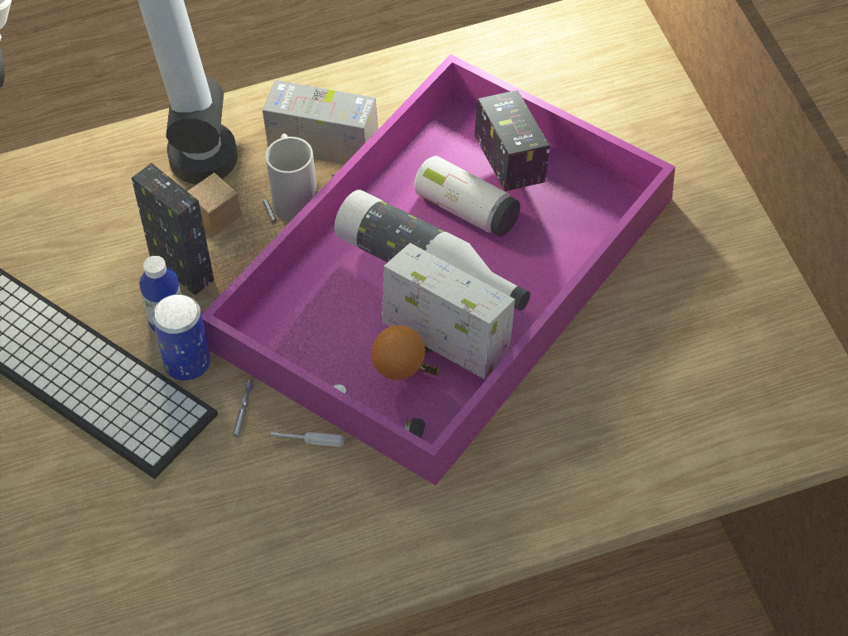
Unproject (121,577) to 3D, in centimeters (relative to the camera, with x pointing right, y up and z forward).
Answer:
(-39.7, -34.0, 267.7)

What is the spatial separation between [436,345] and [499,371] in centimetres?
11.5

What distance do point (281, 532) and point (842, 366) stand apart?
0.808 metres

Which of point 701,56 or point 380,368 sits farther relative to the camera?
point 701,56

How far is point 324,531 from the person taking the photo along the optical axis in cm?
270.7

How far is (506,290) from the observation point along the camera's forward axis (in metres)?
2.812

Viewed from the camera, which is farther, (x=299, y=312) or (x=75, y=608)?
(x=299, y=312)

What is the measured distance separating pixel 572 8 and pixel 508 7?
1.241 m

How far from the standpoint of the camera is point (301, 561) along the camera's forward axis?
2.681 meters

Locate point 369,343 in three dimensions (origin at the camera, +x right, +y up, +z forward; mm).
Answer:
(-76, -36, 2881)

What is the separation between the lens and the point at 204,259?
9.535 feet

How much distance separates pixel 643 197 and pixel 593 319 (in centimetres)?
19.2

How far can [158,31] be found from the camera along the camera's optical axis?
9.293 ft

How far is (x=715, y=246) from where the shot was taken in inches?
116.69

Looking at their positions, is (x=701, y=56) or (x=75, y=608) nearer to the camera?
(x=75, y=608)

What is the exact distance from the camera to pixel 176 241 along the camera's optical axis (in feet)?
9.387

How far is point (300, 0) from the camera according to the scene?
4.517 metres
